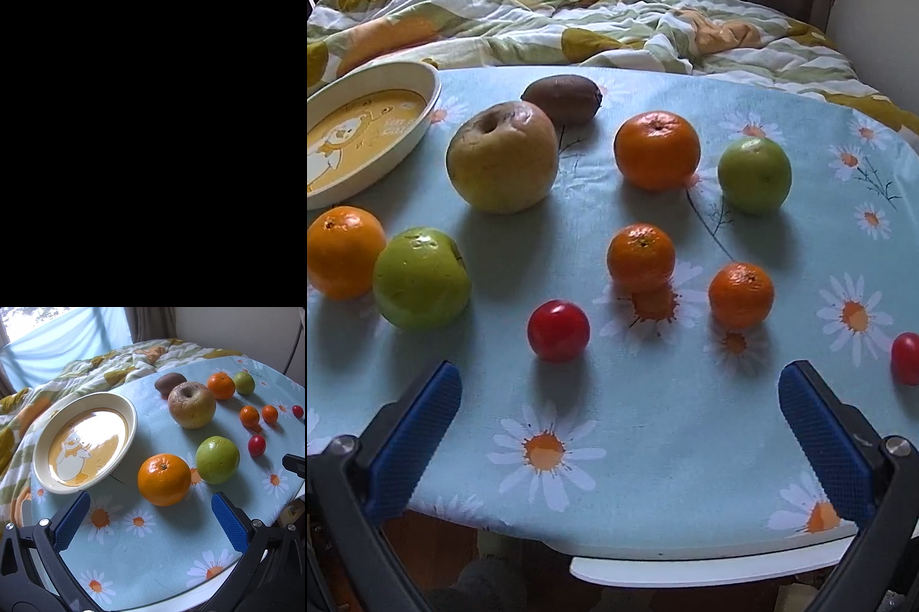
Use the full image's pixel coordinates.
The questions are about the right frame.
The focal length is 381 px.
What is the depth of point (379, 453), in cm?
6.1
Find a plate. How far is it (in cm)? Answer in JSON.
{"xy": [347, 136], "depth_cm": 28.2}
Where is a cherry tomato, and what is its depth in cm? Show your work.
Pixel: (558, 330)
Endpoints: (527, 327), (589, 336)
Size in pixels = √((589 - 527)² + (336 - 327)²) = 63 px
Physical size ≈ 3.0 cm
Distance = focal length × physical size / size in pixels = 381 × 3.0 / 63 = 18.1 cm
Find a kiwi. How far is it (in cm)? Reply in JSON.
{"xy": [562, 100], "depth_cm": 27.5}
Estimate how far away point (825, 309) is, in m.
0.213
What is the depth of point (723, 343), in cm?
19.9
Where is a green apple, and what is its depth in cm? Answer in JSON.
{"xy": [422, 279], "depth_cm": 16.1}
